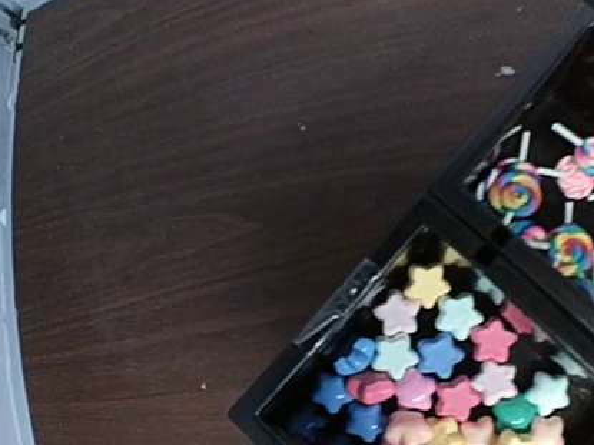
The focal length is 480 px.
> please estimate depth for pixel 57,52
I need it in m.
I'd say 0.351 meters.
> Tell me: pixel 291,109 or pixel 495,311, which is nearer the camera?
Should be pixel 495,311.
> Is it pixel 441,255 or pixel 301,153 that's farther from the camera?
pixel 301,153
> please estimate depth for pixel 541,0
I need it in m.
About 0.261 meters from the camera.
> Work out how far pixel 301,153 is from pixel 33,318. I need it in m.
Roughly 0.225 meters in a straight line.
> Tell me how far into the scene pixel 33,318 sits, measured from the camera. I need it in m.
That's 0.312 meters.
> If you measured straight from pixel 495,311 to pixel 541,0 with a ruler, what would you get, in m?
roughly 0.200 meters
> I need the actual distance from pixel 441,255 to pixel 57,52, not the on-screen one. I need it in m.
About 0.335 meters.
